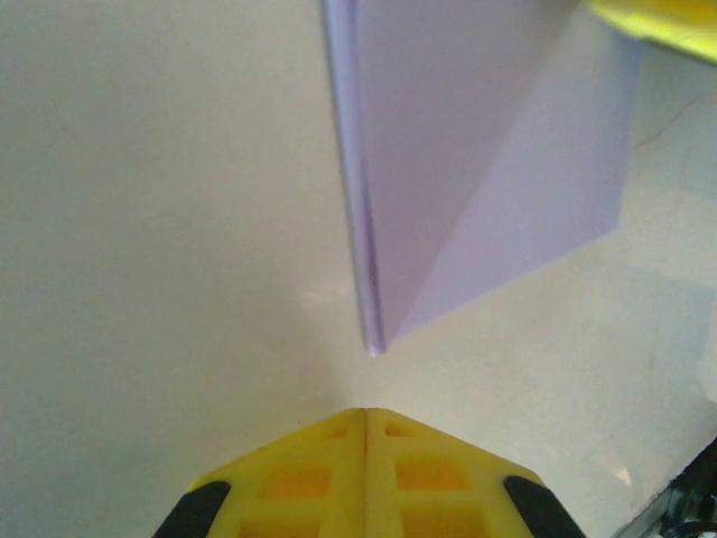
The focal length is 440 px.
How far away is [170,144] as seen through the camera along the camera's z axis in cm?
6.4

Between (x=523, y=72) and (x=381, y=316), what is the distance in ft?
0.21

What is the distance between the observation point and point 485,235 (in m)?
0.11

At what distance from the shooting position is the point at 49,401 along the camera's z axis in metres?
0.07

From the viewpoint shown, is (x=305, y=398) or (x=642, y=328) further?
(x=642, y=328)

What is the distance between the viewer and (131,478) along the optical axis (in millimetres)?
77

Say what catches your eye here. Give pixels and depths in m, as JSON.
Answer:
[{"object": "paper", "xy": [482, 168], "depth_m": 0.101}]

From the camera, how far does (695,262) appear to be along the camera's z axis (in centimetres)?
18.9

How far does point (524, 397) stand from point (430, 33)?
0.11 meters

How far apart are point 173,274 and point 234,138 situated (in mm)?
24

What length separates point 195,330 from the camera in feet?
0.25

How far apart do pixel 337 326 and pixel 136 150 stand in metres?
0.05

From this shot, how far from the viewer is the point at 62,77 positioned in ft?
0.18

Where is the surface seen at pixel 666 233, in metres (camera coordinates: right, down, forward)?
(0.115, -0.013, 0.164)

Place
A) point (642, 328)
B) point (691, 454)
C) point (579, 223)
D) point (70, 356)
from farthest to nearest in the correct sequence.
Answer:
point (691, 454), point (642, 328), point (579, 223), point (70, 356)

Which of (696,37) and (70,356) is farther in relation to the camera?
(696,37)

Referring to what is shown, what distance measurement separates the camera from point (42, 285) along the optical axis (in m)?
0.06

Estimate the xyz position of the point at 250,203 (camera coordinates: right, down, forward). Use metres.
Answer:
(-0.018, -0.011, 0.074)
